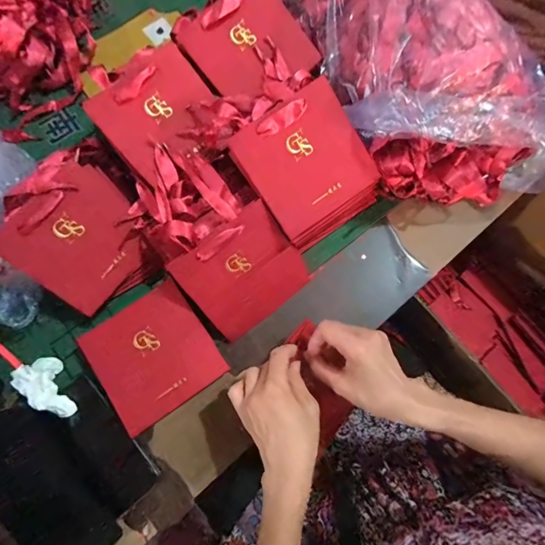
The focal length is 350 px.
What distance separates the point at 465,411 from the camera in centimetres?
36.3

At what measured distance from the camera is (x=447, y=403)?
366mm

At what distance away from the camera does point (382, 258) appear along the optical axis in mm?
497

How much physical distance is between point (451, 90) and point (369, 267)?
0.760ft

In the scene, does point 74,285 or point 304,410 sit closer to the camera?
point 304,410

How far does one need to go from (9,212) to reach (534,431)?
2.004 feet

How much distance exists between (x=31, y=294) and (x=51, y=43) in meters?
0.396

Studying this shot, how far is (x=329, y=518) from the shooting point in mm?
434

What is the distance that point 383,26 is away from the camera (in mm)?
431

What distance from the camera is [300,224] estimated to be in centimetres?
44.2

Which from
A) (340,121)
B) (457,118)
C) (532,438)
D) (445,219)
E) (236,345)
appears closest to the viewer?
(532,438)

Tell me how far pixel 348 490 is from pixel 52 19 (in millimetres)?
811

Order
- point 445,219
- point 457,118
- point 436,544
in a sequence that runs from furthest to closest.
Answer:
1. point 445,219
2. point 457,118
3. point 436,544

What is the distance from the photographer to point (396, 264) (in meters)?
0.496

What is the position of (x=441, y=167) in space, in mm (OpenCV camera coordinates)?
(218, -135, 457)

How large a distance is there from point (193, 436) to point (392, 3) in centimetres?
58.7

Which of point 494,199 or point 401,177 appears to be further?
point 494,199

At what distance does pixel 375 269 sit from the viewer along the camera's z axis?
1.635ft

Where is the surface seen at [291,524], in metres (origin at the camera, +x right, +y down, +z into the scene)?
(0.017, 0.230, 0.325)

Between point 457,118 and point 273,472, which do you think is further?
point 457,118

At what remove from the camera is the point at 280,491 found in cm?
32.9

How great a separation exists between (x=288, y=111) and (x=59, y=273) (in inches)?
13.44

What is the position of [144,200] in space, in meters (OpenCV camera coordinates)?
(-0.163, -0.092, 0.451)
